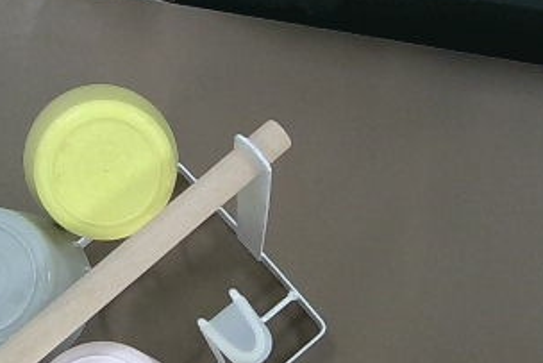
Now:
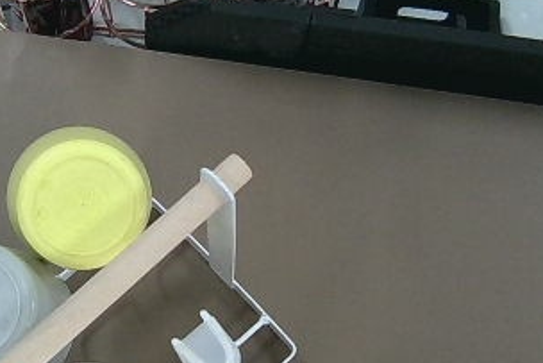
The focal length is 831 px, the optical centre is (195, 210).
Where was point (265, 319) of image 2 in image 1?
[293, 294]
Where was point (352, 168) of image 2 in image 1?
[392, 137]
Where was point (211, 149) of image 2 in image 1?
[241, 112]
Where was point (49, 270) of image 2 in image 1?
[66, 239]
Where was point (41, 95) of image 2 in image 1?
[63, 50]
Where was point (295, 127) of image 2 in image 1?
[332, 91]
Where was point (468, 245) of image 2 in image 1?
[513, 223]
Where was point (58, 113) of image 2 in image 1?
[80, 69]
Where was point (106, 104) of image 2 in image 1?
[131, 61]
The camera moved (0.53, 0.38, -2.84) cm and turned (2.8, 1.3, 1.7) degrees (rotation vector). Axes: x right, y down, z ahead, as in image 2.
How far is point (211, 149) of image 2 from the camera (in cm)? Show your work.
Match in image 1: (241, 112)
Lens distortion: small
With the camera's turn undone = (241, 112) rotated by (-2.8, -1.3, -1.7) degrees = (220, 152)
Disparity in x = 220 - 211 = 9 px, too small to triangulate
Depth ≈ 53.7 cm
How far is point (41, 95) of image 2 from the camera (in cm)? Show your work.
Match in image 1: (63, 50)
Lens distortion: small
With the camera's turn undone = (63, 50) rotated by (-2.8, -1.3, -1.7) degrees = (41, 95)
Disparity in x = 41 - 41 = 0 px, too small to triangulate
Depth ≈ 55.0 cm
